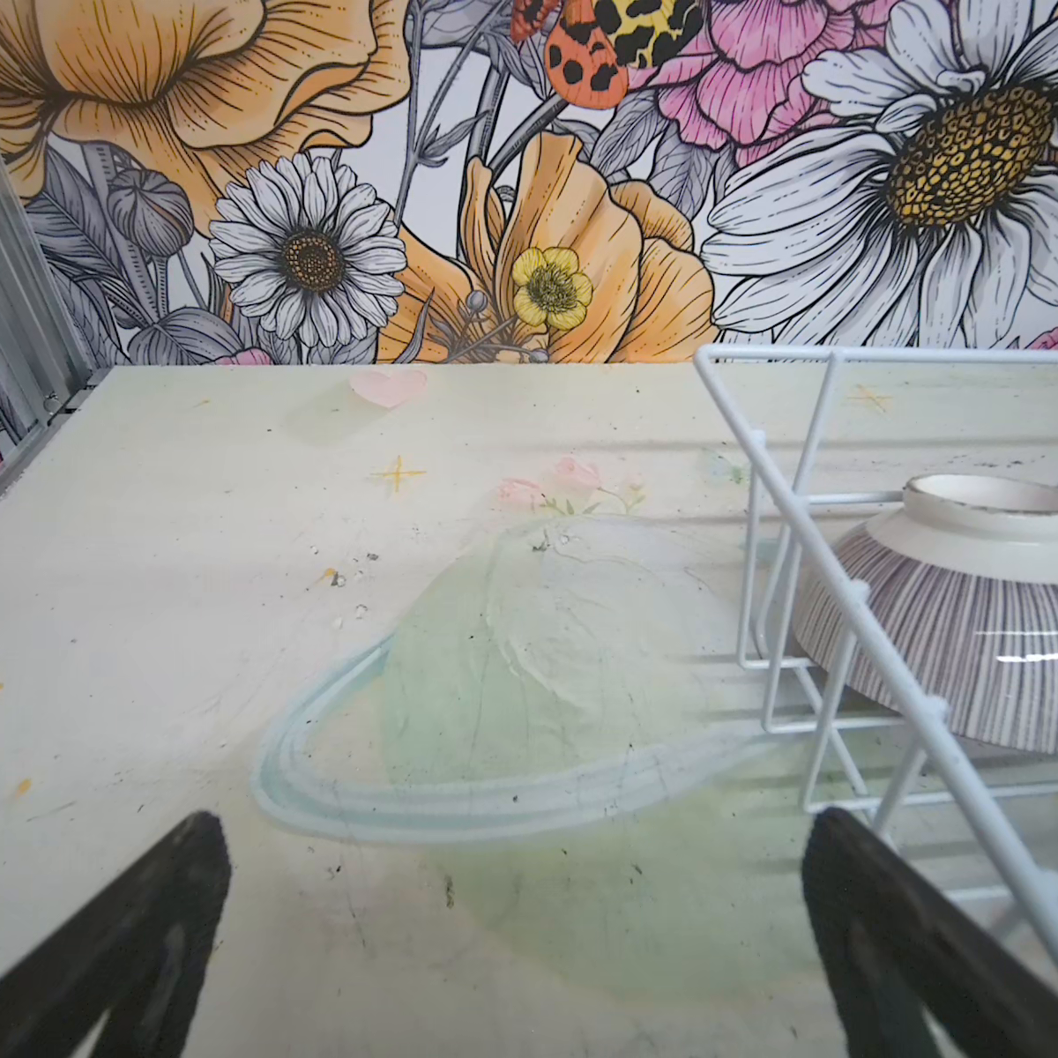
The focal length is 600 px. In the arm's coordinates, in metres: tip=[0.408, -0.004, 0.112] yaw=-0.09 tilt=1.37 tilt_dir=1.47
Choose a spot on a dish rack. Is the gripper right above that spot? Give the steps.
Dish rack: pixel (1037, 890)
Spot straight below the gripper: (502, 1040)
Offset right in the image ≈ 0.074 m
Offset up in the image ≈ -0.008 m (measured parallel to the ground, though from here the point appears above the landing spot)
Image right, in the arm's axes = (cos(yaw), sin(yaw)) = (cos(-0.09), sin(-0.09)) = (0.996, -0.090)
Image up, in the arm's axes = (-sin(yaw), cos(yaw)) = (0.090, 0.996)
Move = offset right × image right + offset up × image up = 0.074 × (0.996, -0.090) + (-0.008) × (0.090, 0.996) = (0.073, -0.015) m
Goal = tip + move = (0.408, -0.004) + (0.073, -0.015) = (0.481, -0.019) m
Length of the move = √(0.073² + (-0.015)²) = 0.075 m
Lined up (within 0.02 m)? 0.075 ≥ 0.02, so no
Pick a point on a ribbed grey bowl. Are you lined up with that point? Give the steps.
Ribbed grey bowl: pixel (1048, 663)
Spot straight below the gripper: (502, 1040)
Offset right in the image ≈ 0.152 m
Offset up in the image ≈ 0.062 m
Image right, in the arm's axes = (cos(yaw), sin(yaw)) = (cos(-0.09), sin(-0.09)) = (0.996, -0.090)
Image up, in the arm's axes = (-sin(yaw), cos(yaw)) = (0.090, 0.996)
Move = offset right × image right + offset up × image up = 0.152 × (0.996, -0.090) + 0.062 × (0.090, 0.996) = (0.157, 0.048) m
Goal = tip + move = (0.408, -0.004) + (0.157, 0.048) = (0.565, 0.044) m
Length of the move = √(0.157² + 0.048²) = 0.164 m
Lined up (within 0.02 m)? 0.164 ≥ 0.02, so no
